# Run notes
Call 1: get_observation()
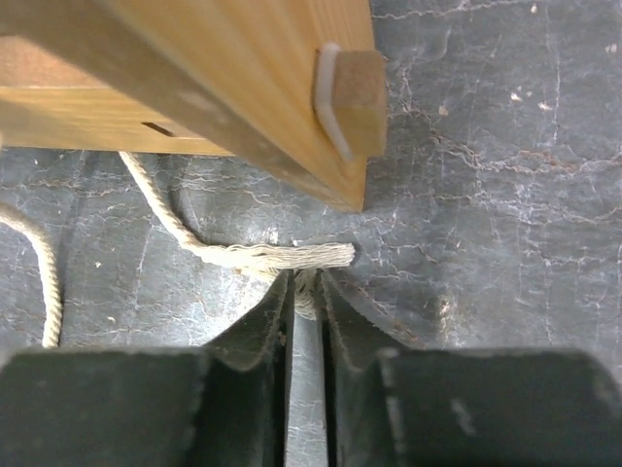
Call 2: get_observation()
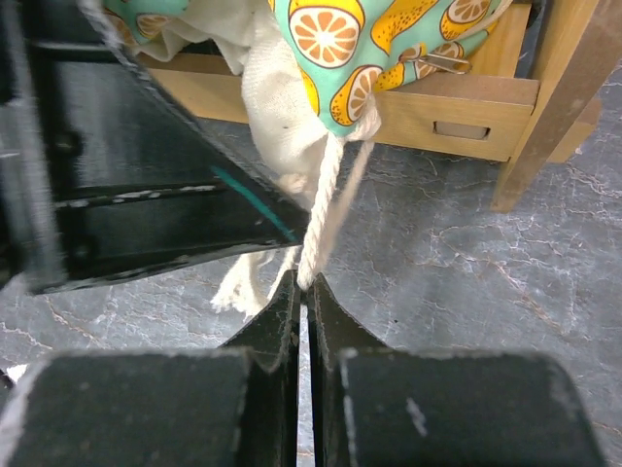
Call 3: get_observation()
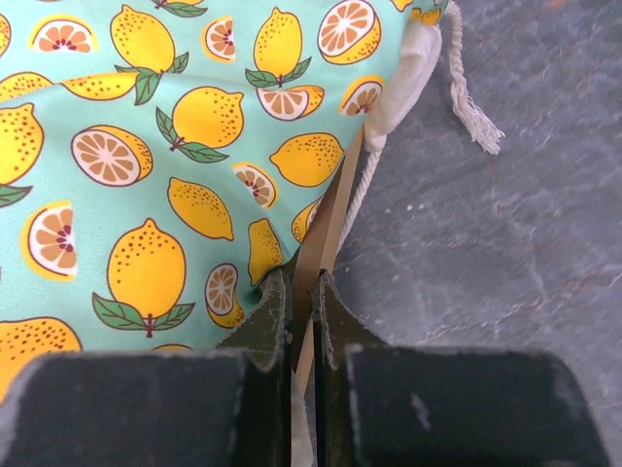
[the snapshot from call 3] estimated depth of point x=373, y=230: 24.1 cm
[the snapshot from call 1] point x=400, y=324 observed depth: 14.7 cm
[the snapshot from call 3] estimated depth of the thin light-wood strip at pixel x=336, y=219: 17.1 cm
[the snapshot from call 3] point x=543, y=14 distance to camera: 24.9 cm
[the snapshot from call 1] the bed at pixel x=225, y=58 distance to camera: 3.6 cm
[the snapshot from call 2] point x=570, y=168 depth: 20.4 cm
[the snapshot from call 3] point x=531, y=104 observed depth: 24.0 cm
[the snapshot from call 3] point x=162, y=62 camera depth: 17.3 cm
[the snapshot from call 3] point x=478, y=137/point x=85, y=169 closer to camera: Point x=85, y=169
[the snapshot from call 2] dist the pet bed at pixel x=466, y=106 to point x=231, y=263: 17.6 cm
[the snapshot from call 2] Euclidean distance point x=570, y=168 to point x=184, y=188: 20.1 cm
